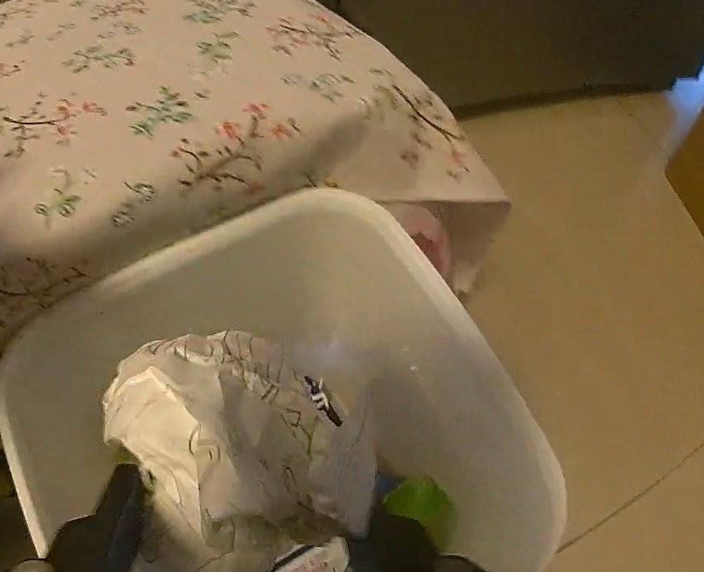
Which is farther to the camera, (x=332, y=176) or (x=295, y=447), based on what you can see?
(x=332, y=176)

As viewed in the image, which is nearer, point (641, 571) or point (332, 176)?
point (332, 176)

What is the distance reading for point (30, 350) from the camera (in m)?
0.213

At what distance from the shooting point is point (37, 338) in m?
0.214

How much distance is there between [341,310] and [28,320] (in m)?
0.182

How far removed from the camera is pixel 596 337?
1.790 ft

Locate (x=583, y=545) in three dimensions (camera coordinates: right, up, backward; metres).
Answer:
(0.255, -0.251, -0.430)

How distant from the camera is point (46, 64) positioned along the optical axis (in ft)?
0.841

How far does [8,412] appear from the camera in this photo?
0.192 meters

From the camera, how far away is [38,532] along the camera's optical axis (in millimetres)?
165

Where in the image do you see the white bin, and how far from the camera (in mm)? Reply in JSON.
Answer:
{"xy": [501, 384], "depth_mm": 223}

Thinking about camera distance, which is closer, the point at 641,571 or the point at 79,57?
the point at 79,57

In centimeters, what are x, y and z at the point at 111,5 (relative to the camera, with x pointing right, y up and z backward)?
(-16.1, 21.5, -29.8)

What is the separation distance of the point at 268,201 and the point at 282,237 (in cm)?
2.6

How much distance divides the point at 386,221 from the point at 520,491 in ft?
0.493

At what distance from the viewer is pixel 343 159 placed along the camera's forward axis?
25.3 centimetres

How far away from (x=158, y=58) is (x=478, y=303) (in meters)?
0.415

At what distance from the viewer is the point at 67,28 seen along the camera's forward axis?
0.281 metres

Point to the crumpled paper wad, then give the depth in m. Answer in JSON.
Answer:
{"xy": [239, 429], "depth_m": 0.098}
